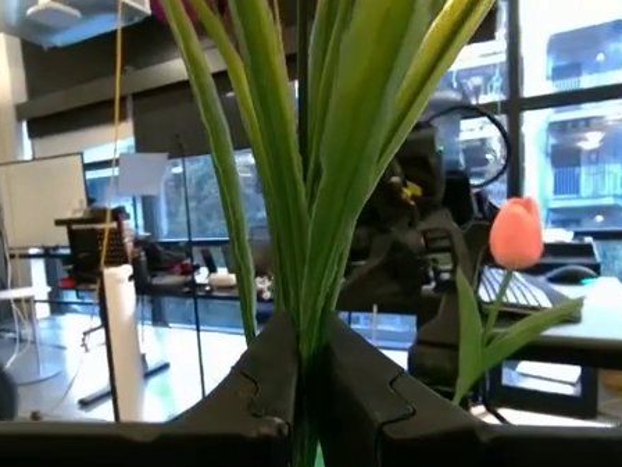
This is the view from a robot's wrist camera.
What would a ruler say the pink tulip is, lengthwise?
The estimated length of the pink tulip is 0.051 m.
